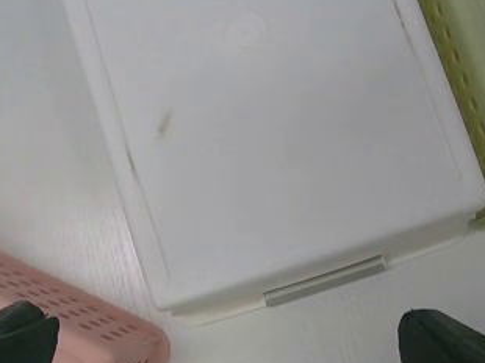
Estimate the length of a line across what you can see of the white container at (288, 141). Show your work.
Actual size ≈ 18.6 cm
Opposite edges: (99, 110), (422, 16)
Size in the image = √((422 − 99)² + (110 − 16)²) = 336 px
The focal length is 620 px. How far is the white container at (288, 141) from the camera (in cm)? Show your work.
Depth = focal length × actual size ÷ size in the image = 620 × 18.6 ÷ 336 = 34.3 cm
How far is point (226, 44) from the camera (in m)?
0.34
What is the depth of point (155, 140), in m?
0.34
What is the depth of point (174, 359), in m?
0.42
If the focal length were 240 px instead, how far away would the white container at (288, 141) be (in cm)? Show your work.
Depth = focal length × actual size ÷ size in the image = 240 × 18.6 ÷ 336 = 13.3 cm
